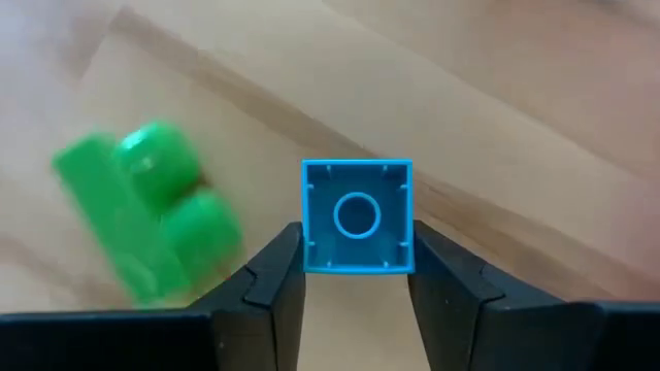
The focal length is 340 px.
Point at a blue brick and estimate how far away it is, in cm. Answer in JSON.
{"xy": [357, 215], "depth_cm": 9.7}
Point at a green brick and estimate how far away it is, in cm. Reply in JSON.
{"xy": [150, 210], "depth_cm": 11.7}
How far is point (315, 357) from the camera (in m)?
0.14
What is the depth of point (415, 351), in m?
0.14
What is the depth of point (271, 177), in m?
0.14
